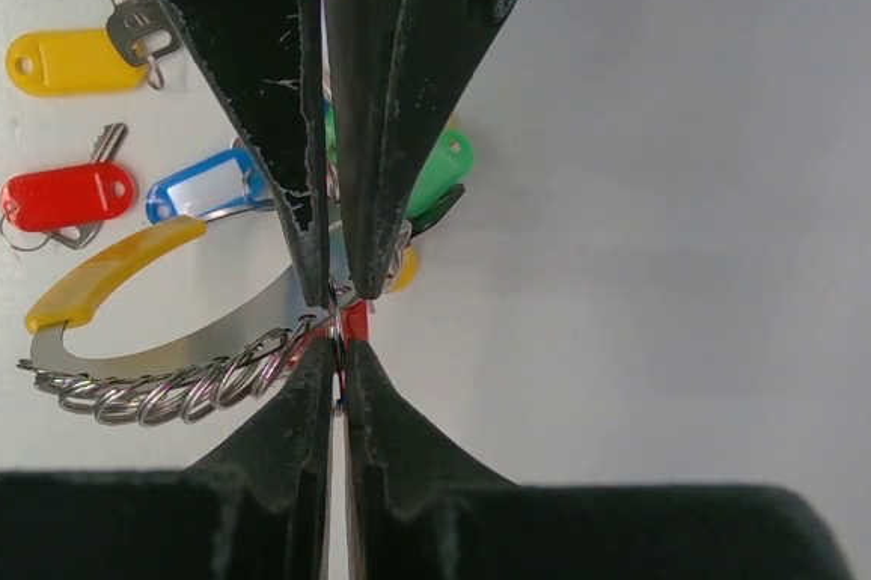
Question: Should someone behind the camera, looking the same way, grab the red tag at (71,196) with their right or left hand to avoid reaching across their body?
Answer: left

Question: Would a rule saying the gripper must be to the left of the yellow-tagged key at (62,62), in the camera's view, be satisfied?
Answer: no

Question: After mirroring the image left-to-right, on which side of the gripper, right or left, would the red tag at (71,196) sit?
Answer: right

